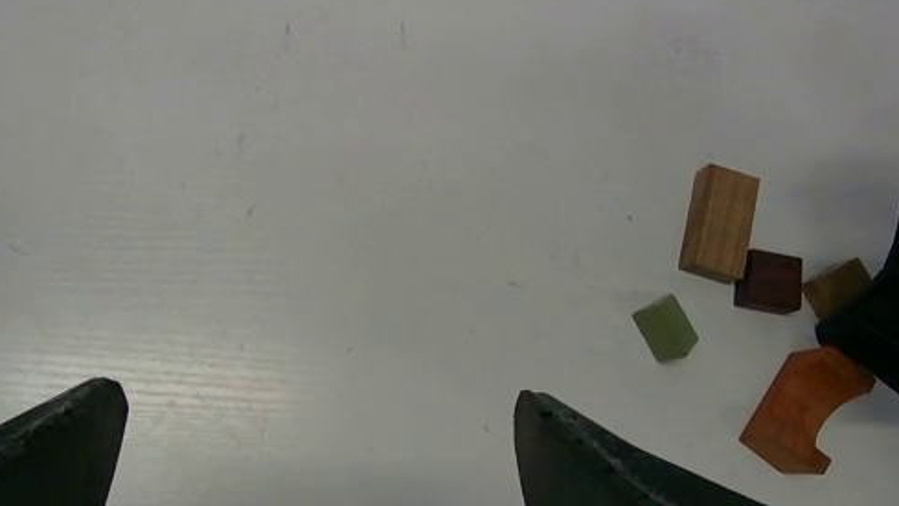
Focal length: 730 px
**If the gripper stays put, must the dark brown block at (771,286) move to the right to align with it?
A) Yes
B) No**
B) No

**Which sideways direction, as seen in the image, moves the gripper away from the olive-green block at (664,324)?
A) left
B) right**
A) left

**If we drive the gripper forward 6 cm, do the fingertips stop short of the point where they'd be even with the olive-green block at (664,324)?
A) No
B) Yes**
B) Yes

